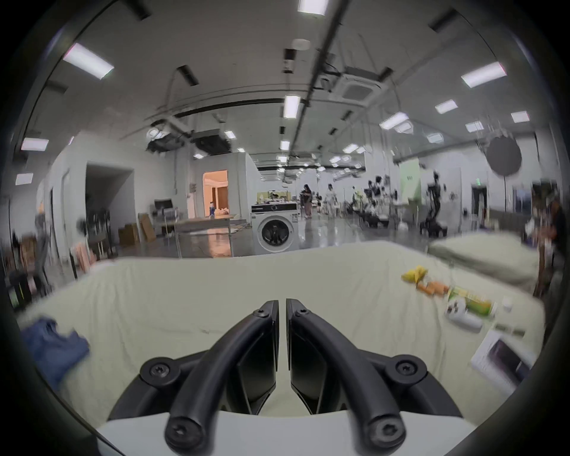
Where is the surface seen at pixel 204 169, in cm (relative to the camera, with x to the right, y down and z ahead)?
(-340.4, -248.5, 631.9)

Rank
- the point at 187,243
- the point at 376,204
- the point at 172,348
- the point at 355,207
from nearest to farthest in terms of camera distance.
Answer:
the point at 172,348 → the point at 187,243 → the point at 376,204 → the point at 355,207

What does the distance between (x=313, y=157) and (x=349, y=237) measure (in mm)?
5217

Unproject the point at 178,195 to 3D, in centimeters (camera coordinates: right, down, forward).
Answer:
(-422.1, -132.4, 574.9)

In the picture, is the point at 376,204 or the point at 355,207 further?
the point at 355,207

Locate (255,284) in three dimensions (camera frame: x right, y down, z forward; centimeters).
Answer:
(-11.2, 20.8, 60.0)

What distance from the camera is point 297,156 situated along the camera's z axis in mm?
7410

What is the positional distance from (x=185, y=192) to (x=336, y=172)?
6.472m

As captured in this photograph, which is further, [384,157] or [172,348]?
[384,157]

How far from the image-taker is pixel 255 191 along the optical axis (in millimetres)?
7848

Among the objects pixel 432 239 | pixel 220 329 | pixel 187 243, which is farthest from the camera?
pixel 187 243

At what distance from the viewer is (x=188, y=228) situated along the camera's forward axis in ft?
6.029

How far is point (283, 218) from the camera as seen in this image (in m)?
2.084

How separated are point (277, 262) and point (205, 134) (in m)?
5.904

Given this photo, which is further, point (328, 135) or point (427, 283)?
point (328, 135)

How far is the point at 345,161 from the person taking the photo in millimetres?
7600

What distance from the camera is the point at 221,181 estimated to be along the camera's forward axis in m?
6.510

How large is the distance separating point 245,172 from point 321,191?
3.307 metres

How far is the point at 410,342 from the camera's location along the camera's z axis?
241 mm

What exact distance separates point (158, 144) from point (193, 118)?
1880 mm

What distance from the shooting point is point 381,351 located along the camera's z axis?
9.68 inches

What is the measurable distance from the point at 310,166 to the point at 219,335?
7.903 m

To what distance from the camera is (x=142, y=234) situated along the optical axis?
162.70 inches
